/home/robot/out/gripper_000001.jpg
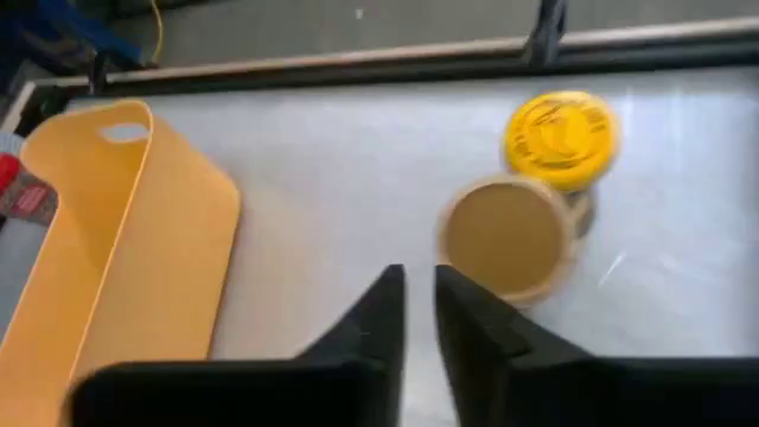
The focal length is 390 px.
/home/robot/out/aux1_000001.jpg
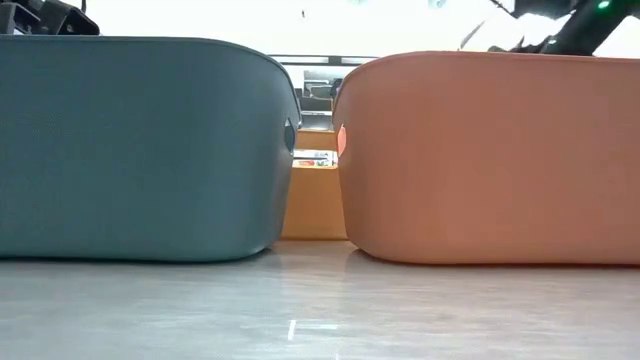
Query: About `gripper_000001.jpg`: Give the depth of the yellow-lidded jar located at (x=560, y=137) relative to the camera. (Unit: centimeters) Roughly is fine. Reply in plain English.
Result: The yellow-lidded jar located at (x=560, y=137) is at a depth of 17 cm.
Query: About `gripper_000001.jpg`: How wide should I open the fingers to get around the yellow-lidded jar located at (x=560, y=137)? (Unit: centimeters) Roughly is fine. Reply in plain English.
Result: For the yellow-lidded jar located at (x=560, y=137), the width is 5 cm.
